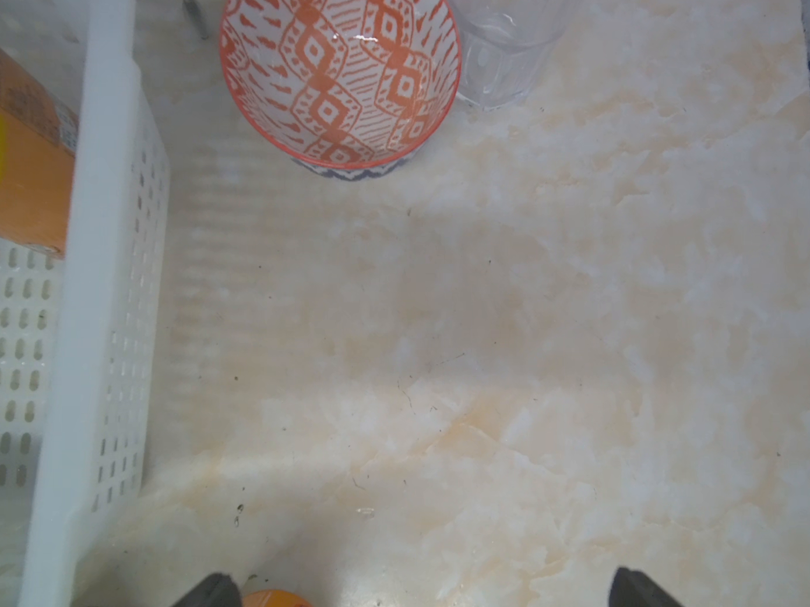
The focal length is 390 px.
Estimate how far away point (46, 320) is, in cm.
21.5
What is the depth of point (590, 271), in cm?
25.1
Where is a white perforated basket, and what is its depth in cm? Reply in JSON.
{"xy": [13, 383], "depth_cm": 21.1}
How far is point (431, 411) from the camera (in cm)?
23.4
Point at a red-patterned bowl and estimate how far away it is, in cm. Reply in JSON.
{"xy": [339, 58], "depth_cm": 23.1}
